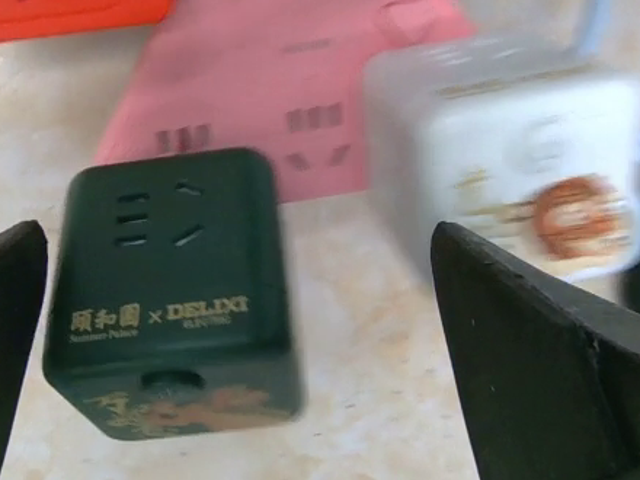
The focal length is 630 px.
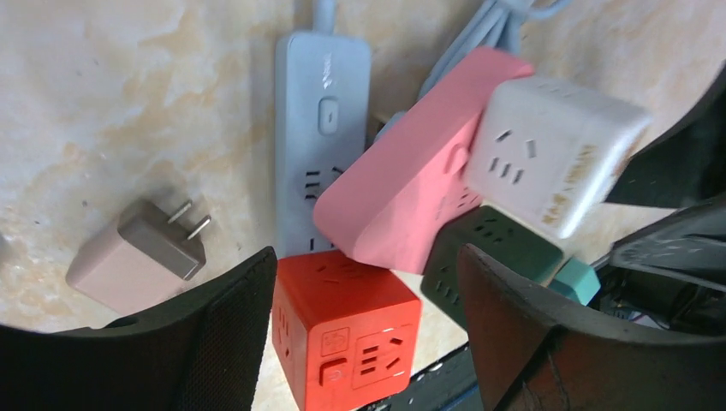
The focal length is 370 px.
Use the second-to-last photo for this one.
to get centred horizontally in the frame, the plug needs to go right.
